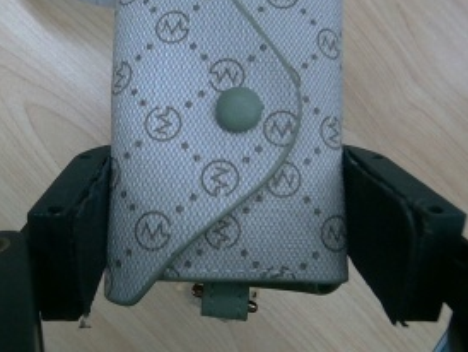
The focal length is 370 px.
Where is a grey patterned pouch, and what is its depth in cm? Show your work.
Position in the image: (229, 113)
Edges: (113, 123), (339, 123)
Apparent size = 339 - 113 = 226 px
Actual size ~ 5.2 cm
Depth = focal length * actual size / apparent size = 370 * 5.2 / 226 = 8.5 cm
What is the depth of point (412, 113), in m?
0.24
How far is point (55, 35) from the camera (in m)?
0.20
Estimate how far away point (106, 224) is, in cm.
8.4
